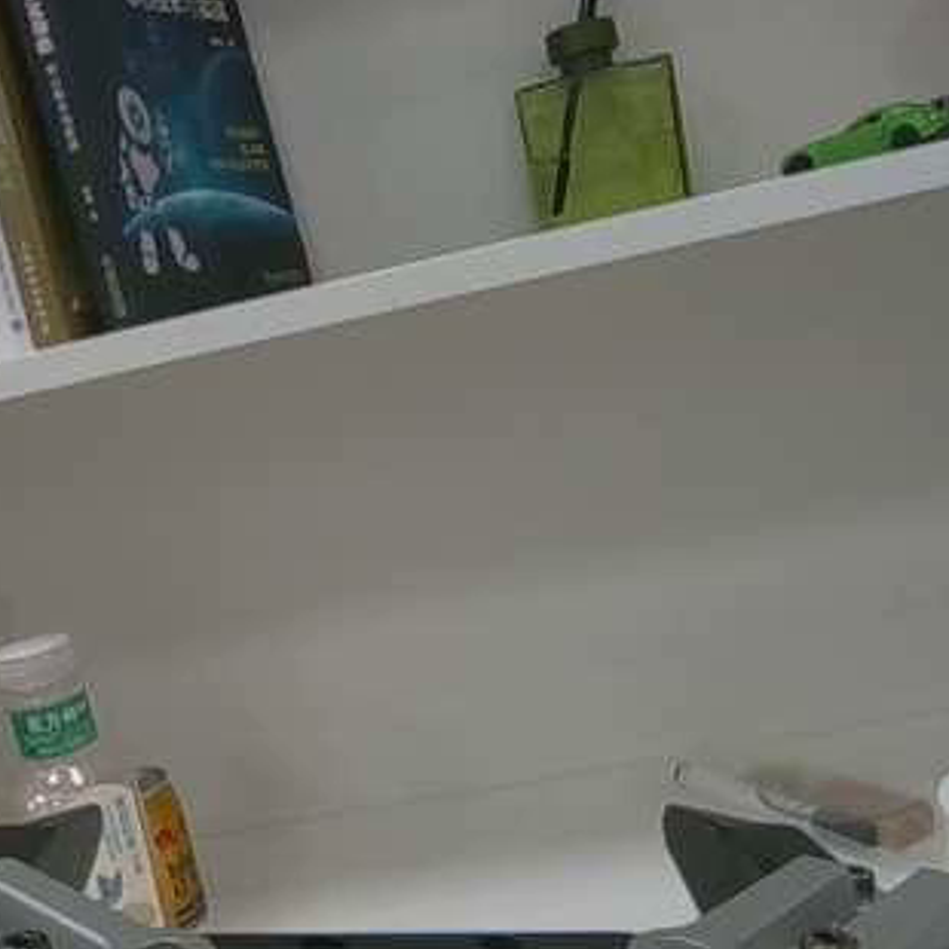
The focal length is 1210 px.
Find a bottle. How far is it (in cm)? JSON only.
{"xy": [601, 123], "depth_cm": 67.7}
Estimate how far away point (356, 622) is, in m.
0.79
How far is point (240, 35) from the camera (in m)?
0.70
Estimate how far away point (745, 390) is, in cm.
73.3
